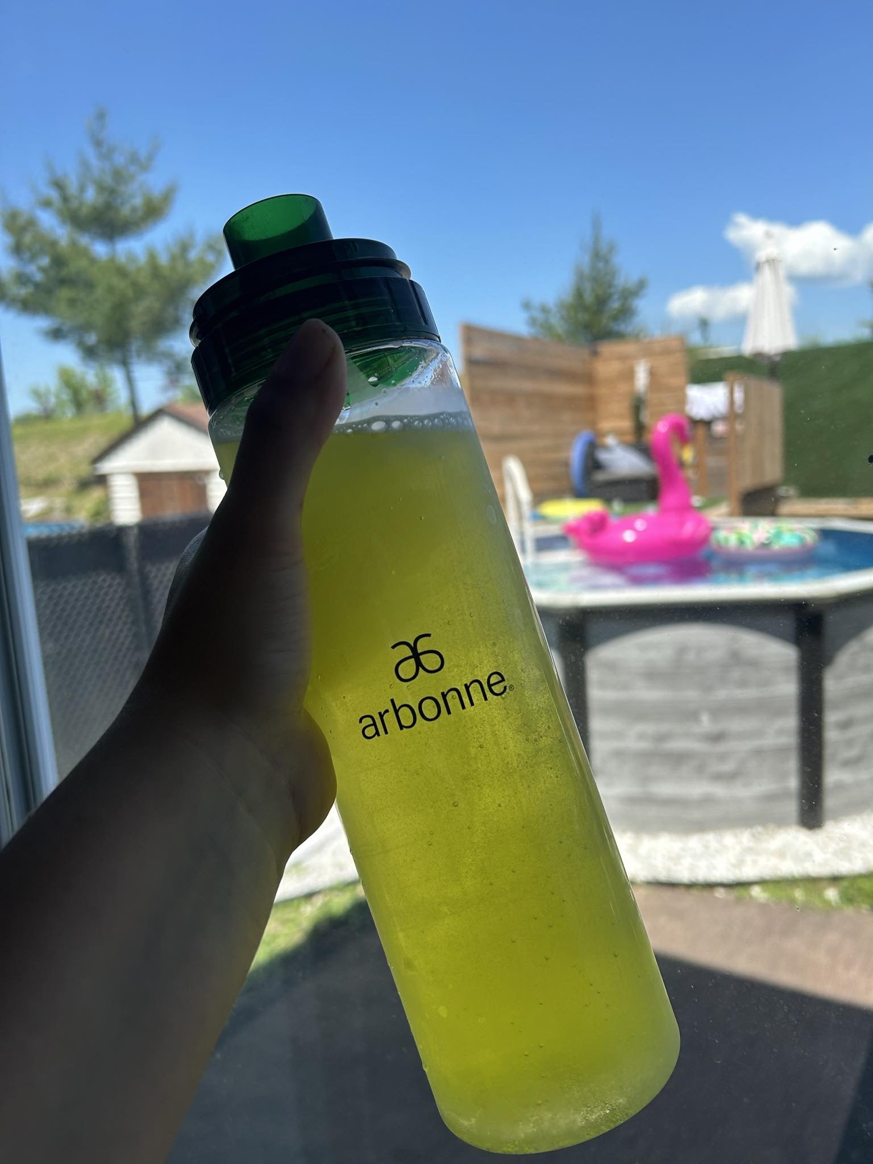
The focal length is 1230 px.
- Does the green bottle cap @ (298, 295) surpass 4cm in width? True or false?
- true
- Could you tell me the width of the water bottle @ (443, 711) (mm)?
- 60mm
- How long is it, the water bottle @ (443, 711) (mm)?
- 253mm
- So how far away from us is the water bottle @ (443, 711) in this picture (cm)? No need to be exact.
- 31cm
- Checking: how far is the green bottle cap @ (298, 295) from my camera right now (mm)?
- 304mm
